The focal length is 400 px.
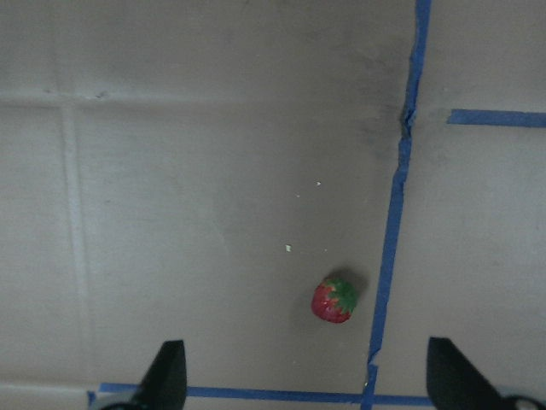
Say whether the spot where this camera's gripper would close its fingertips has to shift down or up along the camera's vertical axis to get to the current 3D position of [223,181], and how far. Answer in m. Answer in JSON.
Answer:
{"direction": "up", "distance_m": 0.075}

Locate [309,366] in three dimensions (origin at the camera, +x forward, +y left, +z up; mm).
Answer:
(333, -29, -135)

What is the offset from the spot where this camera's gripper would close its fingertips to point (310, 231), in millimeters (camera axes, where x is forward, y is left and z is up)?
(139, -15, 37)

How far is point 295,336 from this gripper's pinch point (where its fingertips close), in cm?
17.2

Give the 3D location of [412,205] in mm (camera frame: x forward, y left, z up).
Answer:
(292, -101, 0)

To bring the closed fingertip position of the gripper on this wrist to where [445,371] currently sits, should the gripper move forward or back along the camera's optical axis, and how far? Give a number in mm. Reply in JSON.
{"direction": "back", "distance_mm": 31}

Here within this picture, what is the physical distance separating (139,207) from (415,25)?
22.9cm

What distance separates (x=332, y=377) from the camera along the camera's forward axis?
335 millimetres

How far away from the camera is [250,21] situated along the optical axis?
10.18 inches

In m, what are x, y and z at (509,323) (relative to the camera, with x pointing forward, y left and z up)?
(0.318, -0.189, -0.095)

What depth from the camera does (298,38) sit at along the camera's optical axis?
261mm

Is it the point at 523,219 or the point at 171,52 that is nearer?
the point at 171,52

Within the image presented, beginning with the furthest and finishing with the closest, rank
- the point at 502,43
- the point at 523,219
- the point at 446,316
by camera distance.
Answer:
the point at 446,316, the point at 523,219, the point at 502,43

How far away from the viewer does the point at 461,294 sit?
311mm

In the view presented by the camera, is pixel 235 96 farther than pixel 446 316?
No

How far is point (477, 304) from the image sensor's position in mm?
314

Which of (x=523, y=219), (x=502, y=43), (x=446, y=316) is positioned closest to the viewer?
(x=502, y=43)

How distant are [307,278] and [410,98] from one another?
15.2cm

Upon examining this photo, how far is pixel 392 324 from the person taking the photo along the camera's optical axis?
320 millimetres

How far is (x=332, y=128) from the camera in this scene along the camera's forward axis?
0.909 feet

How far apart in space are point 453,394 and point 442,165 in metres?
0.19

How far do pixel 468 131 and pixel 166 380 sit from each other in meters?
0.25

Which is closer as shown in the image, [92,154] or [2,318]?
[92,154]

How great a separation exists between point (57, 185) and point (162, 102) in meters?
0.10

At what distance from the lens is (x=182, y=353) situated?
0.460ft

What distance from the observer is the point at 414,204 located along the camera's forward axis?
0.29 meters

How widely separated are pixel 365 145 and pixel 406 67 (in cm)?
5.8
